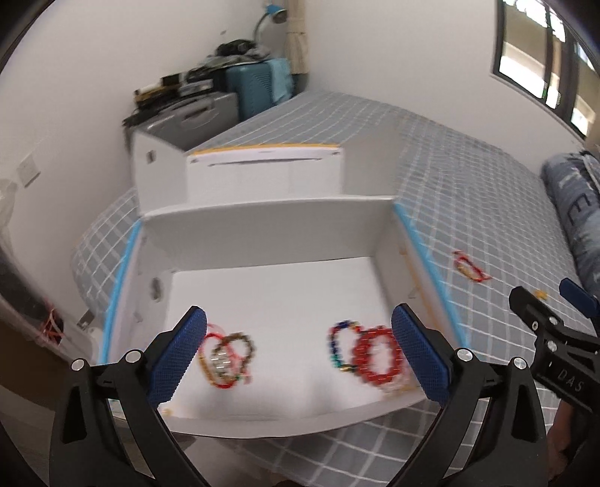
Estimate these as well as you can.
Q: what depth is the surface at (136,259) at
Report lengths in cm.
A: 22.1 cm.
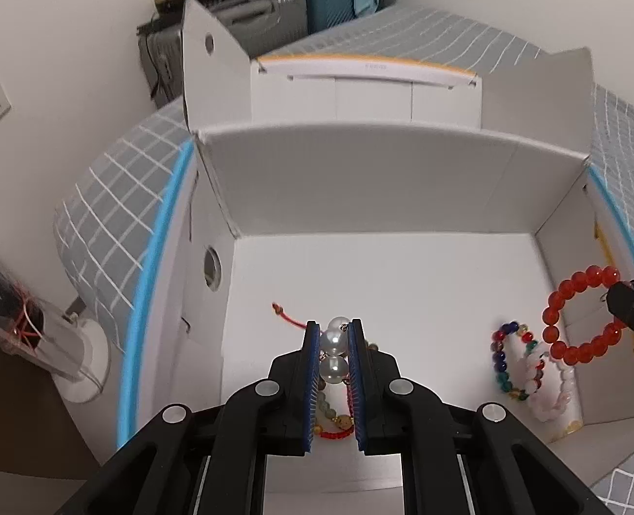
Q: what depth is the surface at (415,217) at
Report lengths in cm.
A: 25.8 cm.
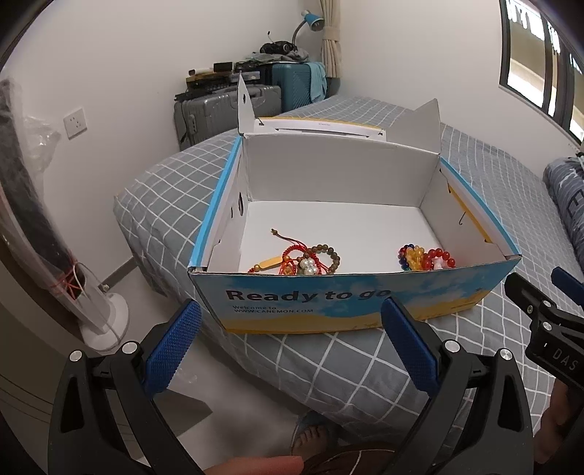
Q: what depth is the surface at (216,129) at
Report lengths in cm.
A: 72.9 cm.
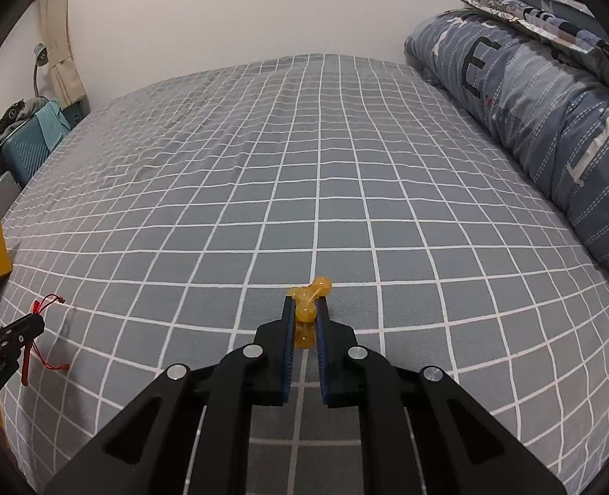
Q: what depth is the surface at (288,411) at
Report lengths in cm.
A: 11.9 cm.
